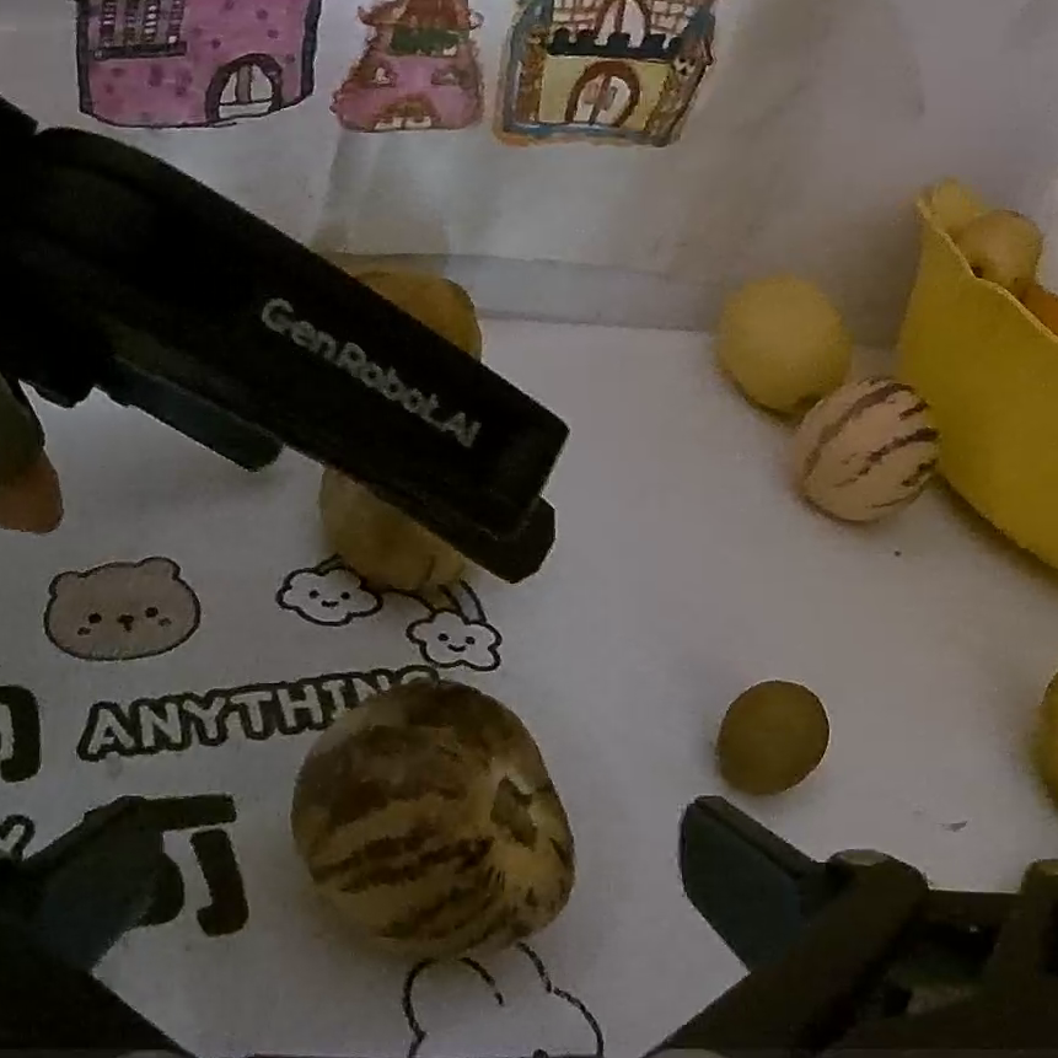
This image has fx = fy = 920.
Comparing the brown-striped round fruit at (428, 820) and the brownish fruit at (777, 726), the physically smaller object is the brownish fruit.
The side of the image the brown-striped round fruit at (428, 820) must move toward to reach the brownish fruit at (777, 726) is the right.
